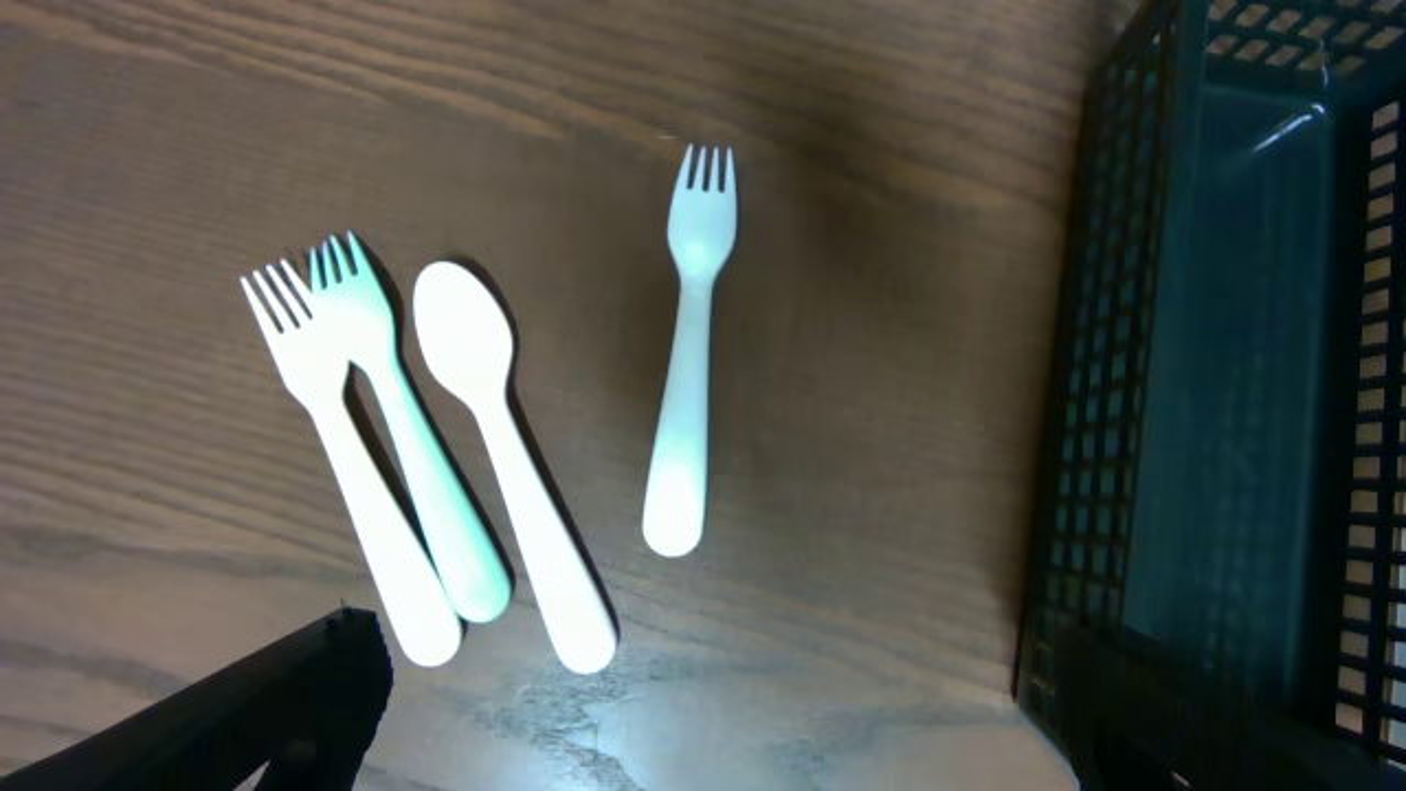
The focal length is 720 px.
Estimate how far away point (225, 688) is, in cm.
7.1
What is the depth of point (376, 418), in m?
0.269
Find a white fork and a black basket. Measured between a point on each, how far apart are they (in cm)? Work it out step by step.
White fork: pixel (310, 363), depth ≈ 26.7 cm
Black basket: pixel (1218, 546), depth ≈ 26.7 cm
Offset in the image plane ≈ 34.9 cm
Depth offset = 26.7 − 26.7 = 0.0 cm
Distance = √(offset in the image plane² + depth offset²) = √(34.9² + 0.0²) = 34.9 cm
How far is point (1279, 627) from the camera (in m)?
0.263
